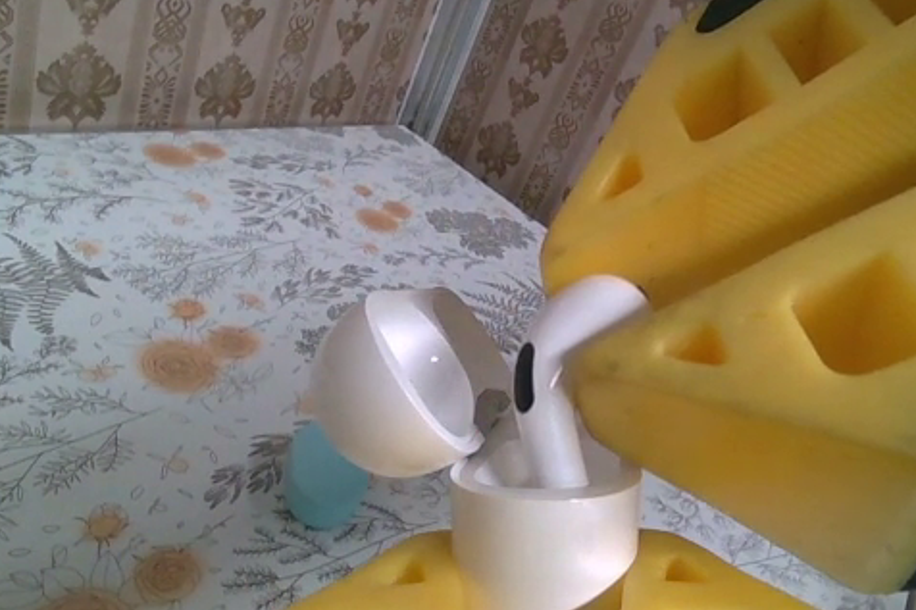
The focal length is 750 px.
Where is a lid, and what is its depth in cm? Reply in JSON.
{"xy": [412, 380], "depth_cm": 7.8}
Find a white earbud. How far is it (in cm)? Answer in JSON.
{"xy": [595, 303], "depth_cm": 8.6}
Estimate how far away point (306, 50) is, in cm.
78.9
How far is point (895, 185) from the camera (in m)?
0.087
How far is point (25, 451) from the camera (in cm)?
35.3
